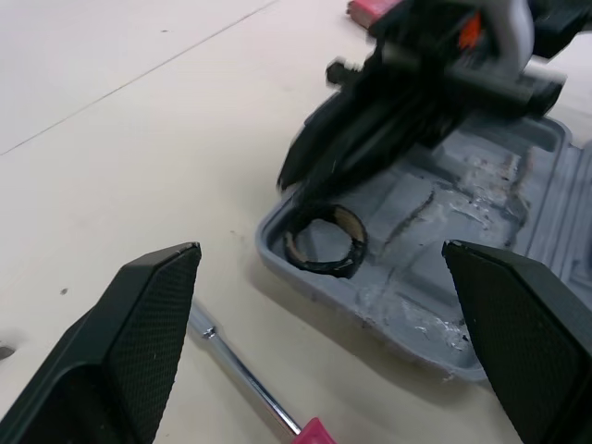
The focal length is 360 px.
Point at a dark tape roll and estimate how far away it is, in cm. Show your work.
Position in the image: (336, 215)
Edges: (286, 231), (367, 246)
Size in pixels = √((367 - 286)² + (246 - 231)²) = 82 px
True size ≈ 4.1 cm
Distance = focal length · true size / size in pixels = 360 · 4.1 / 82 = 18.0 cm
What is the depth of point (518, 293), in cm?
6.9
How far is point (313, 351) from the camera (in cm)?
17.2
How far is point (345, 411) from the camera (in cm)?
15.5
